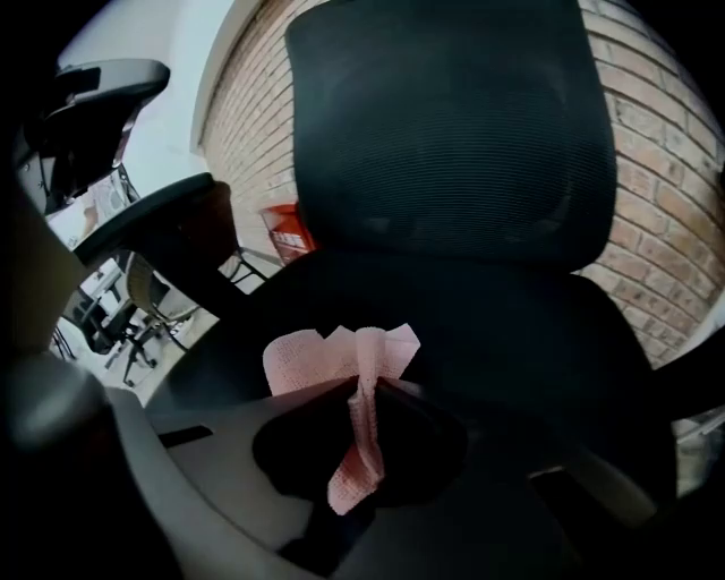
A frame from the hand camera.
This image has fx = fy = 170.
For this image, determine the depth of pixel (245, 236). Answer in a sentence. From where the picture was taken, pixel (245, 236) is about 1.707 meters away.
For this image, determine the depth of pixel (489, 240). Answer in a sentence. From where the picture was taken, pixel (489, 240) is about 0.199 meters away.
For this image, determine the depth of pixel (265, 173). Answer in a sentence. From where the picture was taken, pixel (265, 173) is about 0.776 meters away.
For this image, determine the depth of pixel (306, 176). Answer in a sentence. From where the picture was taken, pixel (306, 176) is about 0.237 meters away.
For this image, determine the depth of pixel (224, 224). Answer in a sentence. From where the picture was taken, pixel (224, 224) is about 0.512 meters away.
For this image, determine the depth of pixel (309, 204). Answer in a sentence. From where the picture was taken, pixel (309, 204) is about 0.270 meters away.
